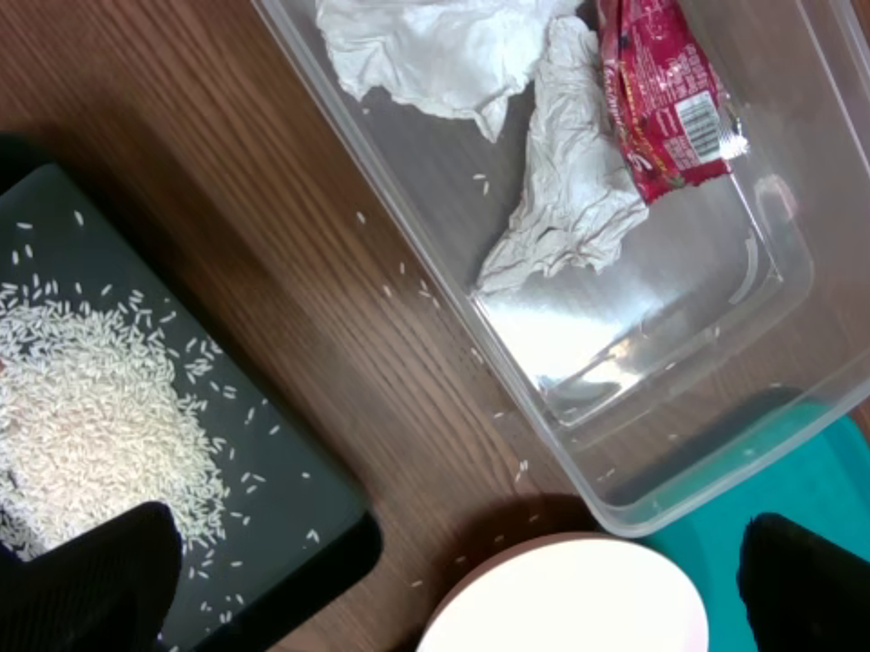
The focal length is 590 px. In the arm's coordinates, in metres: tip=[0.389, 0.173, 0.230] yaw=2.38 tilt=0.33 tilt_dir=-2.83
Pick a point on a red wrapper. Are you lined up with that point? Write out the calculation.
Red wrapper: pixel (664, 89)
Spot straight below the gripper: (392, 316)
Offset right in the picture ≈ 0.129 m
Offset up in the picture ≈ 0.115 m
Picture right, in the arm's axes = (cos(yaw), sin(yaw)) = (cos(2.38), sin(2.38)) = (-0.724, 0.690)
Picture up, in the arm's axes = (-sin(yaw), cos(yaw)) = (-0.690, -0.724)
Move = offset right × picture right + offset up × picture up = 0.129 × (-0.724, 0.690) + 0.115 × (-0.690, -0.724) = (-0.173, 0.006) m
Goal = tip + move = (0.389, 0.173) + (-0.173, 0.006) = (0.216, 0.179) m
Length of the move = √((-0.173)² + 0.006²) = 0.173 m
Lined up (within 0.02 m)? 0.173 ≥ 0.02, so no
